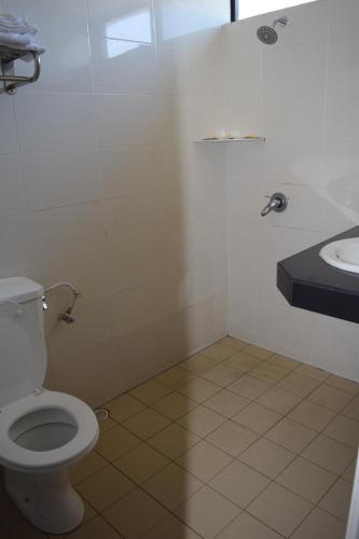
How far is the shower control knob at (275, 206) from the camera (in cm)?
239.3
